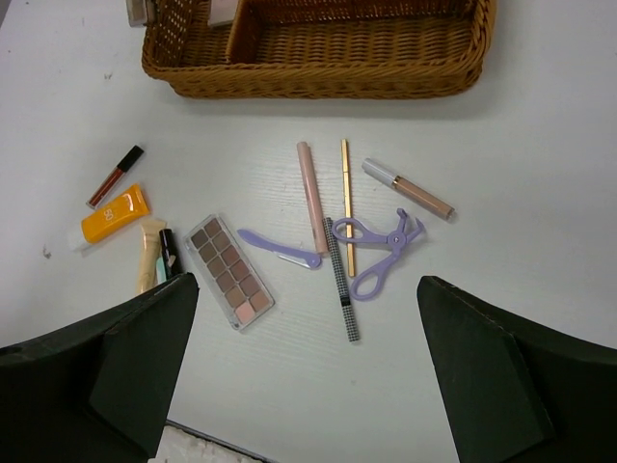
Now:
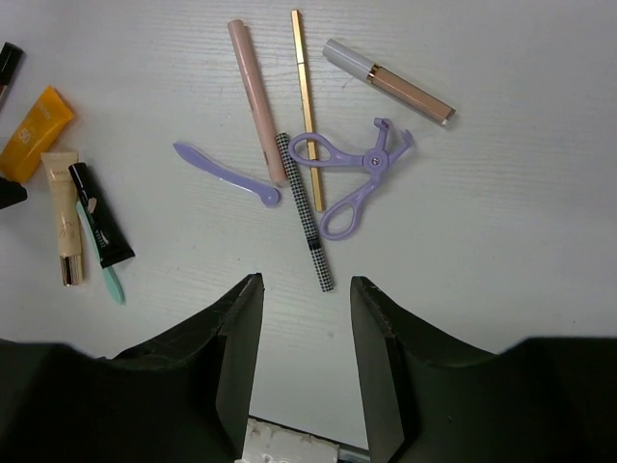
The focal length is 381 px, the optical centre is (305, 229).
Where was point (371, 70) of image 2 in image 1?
[395, 179]
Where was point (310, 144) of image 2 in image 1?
[348, 226]
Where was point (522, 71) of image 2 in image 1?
[500, 187]
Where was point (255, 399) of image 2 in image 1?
[280, 443]
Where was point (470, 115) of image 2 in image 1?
[465, 213]
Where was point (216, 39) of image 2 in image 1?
[286, 153]
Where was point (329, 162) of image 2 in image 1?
[361, 239]
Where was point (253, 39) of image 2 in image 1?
[312, 154]
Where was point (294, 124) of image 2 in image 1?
[337, 213]
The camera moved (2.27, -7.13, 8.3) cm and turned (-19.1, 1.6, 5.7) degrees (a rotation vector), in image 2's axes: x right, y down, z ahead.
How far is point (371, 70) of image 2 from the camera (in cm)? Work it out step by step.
In image 1: (395, 179)
Lens distortion: small
Corrected for the turn = (395, 179) rotated by (19.1, -1.6, -5.7) degrees = (380, 30)
Shift in y = 30 - 70 = -40 px
Pixels from centre = 30 - 229 = -199 px
Depth = (focal length · move down - pixels from centre · move ahead) / shift = (381 · (-7.13) - (-199) · 8.3) / (-40) = (-2716.53 - (-1651.7)) / (-40) = -1064.83 / (-40) = 26.6 cm
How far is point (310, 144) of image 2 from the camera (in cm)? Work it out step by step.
In image 1: (348, 226)
Lens distortion: small
Corrected for the turn = (348, 226) rotated by (19.1, -1.6, -5.7) degrees = (332, 90)
Shift in y = 90 - 144 = -54 px
Pixels from centre = 90 - 229 = -139 px
Depth = (focal length · move down - pixels from centre · move ahead) / shift = (381 · (-7.13) - (-139) · 8.3) / (-54) = (-2716.53 - (-1153.7)) / (-54) = -1562.83 / (-54) = 28.9 cm
